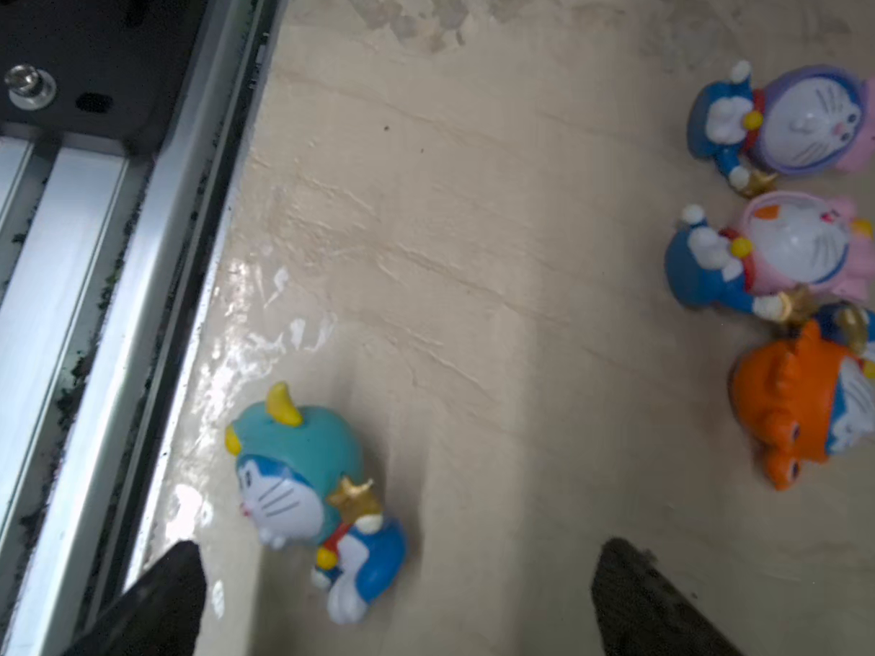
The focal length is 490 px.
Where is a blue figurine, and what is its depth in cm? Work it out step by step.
Position in the image: (310, 499)
Edges: (255, 404), (376, 597)
Size in the image = √((376 - 255)² + (597 - 404)²) = 228 px
Real size ≈ 4.8 cm
Depth = focal length · real size / size in the image = 490 · 4.8 / 228 = 10.3 cm
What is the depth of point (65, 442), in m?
0.13
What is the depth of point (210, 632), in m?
0.12
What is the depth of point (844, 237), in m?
0.12
